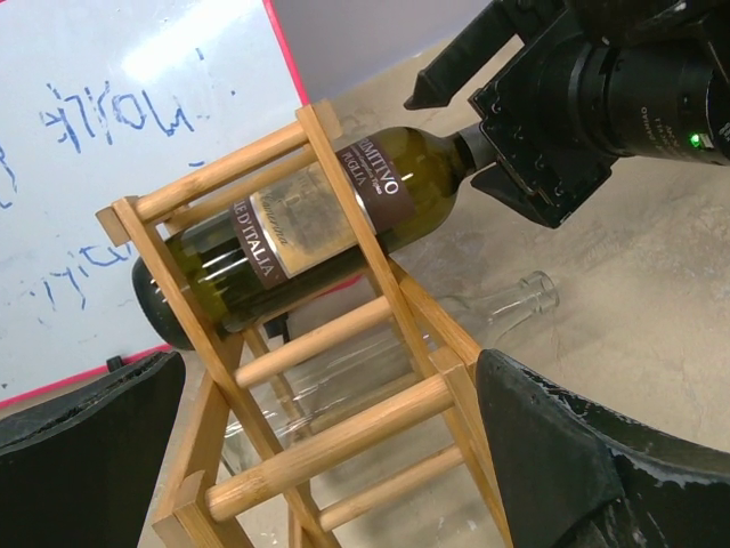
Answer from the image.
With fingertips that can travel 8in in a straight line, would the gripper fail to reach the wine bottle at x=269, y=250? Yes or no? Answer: no
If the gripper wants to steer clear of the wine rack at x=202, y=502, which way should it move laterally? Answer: right
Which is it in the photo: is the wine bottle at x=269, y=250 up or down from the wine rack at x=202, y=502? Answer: up
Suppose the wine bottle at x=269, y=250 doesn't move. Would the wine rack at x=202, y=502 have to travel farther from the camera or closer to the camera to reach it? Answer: farther
